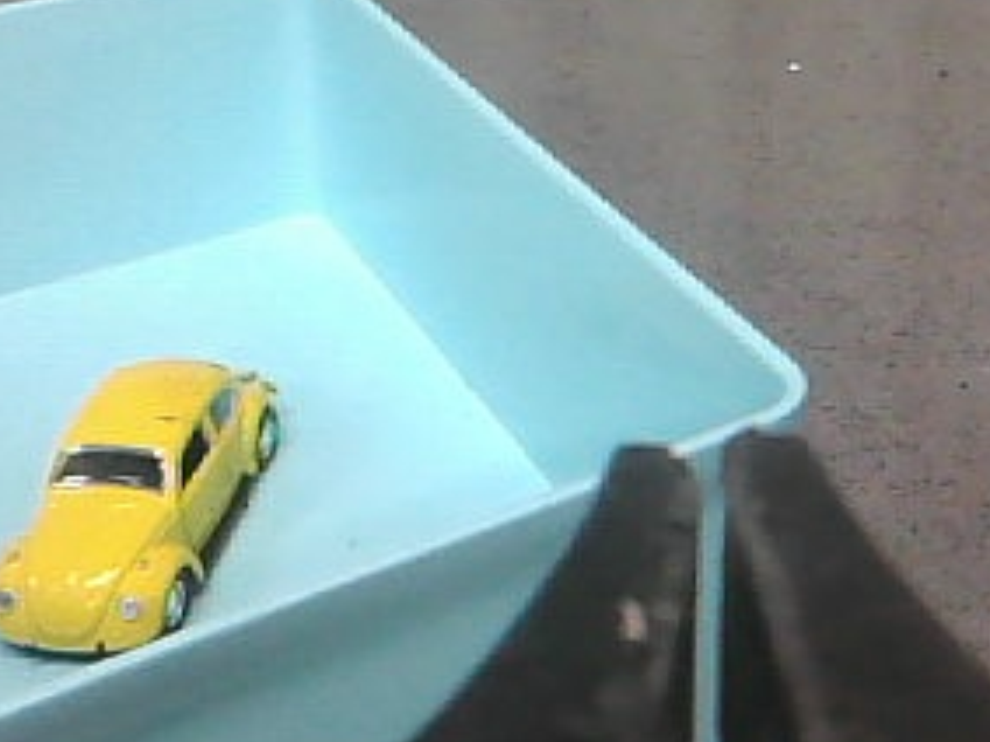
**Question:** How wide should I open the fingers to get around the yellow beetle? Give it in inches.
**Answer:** approx. 1.7 inches

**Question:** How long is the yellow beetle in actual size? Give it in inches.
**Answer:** approx. 3.3 inches

